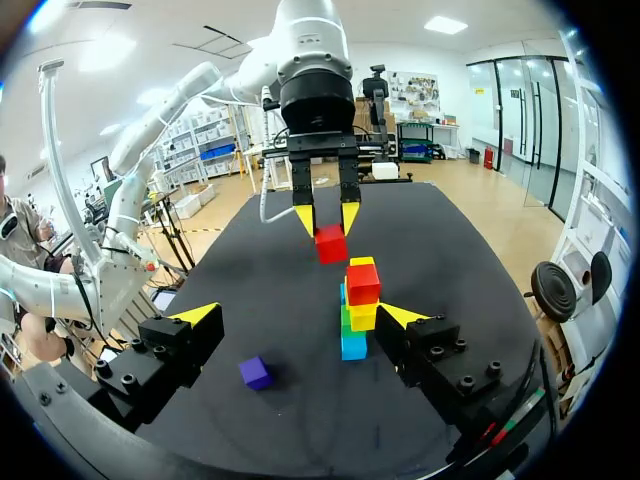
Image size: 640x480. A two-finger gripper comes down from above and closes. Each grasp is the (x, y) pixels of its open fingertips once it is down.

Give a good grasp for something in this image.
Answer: [[241, 383], [277, 367]]

